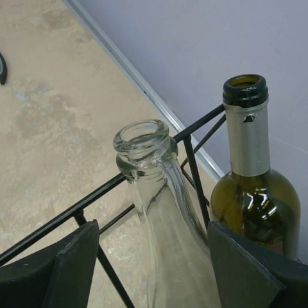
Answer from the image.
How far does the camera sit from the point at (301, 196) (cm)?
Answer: 37.2 cm.
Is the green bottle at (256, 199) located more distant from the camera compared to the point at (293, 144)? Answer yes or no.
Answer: No.
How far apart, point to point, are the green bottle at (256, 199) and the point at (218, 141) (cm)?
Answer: 24.2 cm.
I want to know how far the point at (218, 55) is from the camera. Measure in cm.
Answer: 36.2 cm.
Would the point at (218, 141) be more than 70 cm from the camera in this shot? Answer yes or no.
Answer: No.
